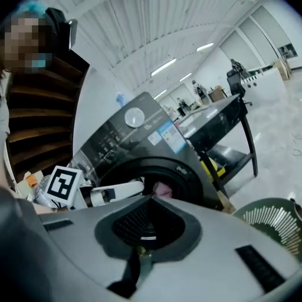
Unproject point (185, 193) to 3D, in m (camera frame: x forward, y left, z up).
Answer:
(0.368, -0.160, -0.197)

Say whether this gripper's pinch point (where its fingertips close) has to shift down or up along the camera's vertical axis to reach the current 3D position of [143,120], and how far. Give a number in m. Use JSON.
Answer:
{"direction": "up", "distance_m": 0.152}

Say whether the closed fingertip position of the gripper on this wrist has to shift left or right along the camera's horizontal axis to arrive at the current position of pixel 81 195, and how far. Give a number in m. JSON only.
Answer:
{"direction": "left", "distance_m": 0.105}

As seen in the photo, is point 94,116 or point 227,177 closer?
point 227,177

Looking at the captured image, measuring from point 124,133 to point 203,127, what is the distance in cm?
42.6

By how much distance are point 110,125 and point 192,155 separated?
0.33 metres

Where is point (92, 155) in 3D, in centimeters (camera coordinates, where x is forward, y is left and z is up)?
(28.7, 20.8, -1.8)

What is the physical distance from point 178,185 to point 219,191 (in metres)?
0.54

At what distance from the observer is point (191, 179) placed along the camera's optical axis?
35.4cm

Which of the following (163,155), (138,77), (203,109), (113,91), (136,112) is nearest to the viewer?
(136,112)

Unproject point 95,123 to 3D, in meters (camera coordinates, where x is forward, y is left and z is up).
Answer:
(1.363, 0.952, 0.483)

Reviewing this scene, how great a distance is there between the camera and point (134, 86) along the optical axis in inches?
118.01

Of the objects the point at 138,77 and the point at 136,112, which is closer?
the point at 136,112

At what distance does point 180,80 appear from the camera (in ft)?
14.87

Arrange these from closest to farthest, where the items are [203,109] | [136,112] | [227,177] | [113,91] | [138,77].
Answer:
[136,112] → [227,177] → [203,109] → [113,91] → [138,77]

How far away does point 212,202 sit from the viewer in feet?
1.32

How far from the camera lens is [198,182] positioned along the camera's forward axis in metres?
0.36

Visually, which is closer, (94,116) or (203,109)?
(203,109)

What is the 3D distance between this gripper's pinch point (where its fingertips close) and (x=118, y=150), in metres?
0.22

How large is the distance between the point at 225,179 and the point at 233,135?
135.2 centimetres

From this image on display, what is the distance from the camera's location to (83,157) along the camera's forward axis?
28.5 cm

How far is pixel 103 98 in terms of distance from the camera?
1292 millimetres

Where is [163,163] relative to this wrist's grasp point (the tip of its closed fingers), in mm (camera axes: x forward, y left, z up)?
(220, -49, 6)

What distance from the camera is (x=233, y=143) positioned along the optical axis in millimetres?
1191

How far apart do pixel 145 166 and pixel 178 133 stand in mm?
172

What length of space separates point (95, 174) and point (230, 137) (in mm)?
2077

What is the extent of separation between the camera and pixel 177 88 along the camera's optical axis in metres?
4.70
